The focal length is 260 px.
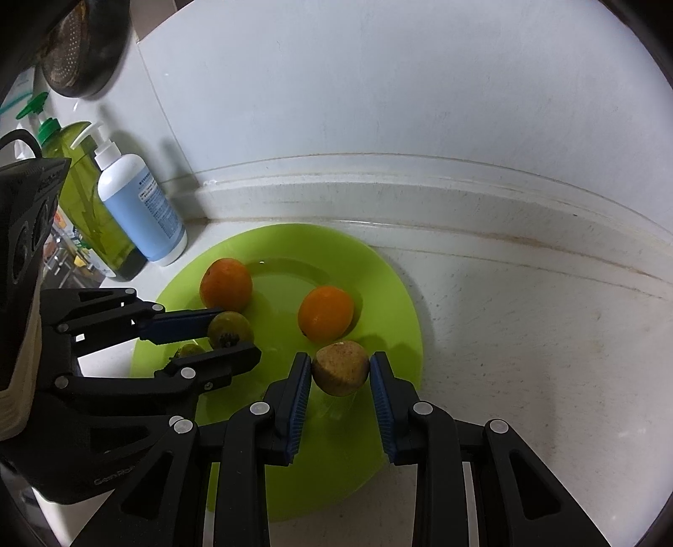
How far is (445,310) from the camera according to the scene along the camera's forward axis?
0.553 ft

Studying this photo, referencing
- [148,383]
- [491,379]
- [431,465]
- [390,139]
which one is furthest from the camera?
[390,139]

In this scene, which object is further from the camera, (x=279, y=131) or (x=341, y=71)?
(x=279, y=131)

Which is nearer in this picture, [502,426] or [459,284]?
[502,426]

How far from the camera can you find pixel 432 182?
0.18m

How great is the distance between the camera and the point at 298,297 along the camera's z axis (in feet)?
0.62

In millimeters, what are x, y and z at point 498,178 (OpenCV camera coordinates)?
(126, -88, 166)

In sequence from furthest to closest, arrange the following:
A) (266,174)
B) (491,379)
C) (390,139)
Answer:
(266,174), (390,139), (491,379)

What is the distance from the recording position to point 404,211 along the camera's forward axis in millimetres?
210

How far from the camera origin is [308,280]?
193mm

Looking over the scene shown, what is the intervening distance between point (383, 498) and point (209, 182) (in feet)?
1.06

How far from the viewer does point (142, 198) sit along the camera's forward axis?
0.614 ft

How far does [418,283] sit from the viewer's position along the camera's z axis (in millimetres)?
185

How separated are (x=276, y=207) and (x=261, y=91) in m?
0.12

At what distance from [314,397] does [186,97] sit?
27.9 centimetres

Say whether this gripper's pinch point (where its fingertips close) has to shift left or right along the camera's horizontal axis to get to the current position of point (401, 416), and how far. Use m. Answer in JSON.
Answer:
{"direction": "right", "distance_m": 0.018}

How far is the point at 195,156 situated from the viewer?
0.737 feet

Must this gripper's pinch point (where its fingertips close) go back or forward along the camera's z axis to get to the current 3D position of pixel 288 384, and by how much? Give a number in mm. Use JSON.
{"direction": "back", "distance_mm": 36}

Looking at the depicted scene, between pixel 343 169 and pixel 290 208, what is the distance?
0.07 metres

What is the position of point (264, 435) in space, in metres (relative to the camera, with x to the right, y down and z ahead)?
(-0.024, 0.046, 0.069)

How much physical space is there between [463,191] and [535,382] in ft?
0.49

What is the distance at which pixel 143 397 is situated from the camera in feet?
0.24

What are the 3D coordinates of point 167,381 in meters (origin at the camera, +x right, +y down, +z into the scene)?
(-0.072, 0.038, 0.085)

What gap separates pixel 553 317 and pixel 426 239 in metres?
0.12

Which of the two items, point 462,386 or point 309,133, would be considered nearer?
point 462,386

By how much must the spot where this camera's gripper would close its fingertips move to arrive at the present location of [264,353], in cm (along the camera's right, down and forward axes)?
(-5.2, 0.7, 3.7)

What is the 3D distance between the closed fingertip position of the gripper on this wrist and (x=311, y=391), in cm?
3.5
